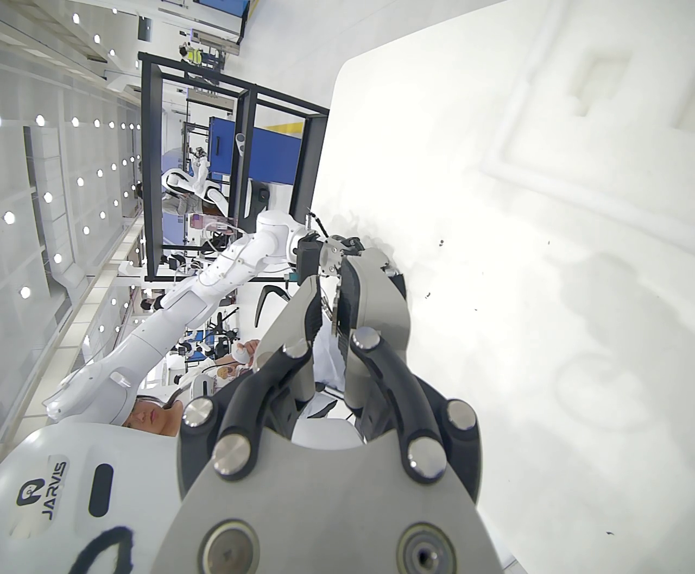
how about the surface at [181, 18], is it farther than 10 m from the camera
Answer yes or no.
No
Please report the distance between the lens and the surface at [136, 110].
5.78 m
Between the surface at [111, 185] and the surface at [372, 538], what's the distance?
7.79 m
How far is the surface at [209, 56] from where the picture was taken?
5.55 m
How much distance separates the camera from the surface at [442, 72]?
0.37 m
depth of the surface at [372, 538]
0.05 m
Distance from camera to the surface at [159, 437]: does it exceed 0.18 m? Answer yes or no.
Yes
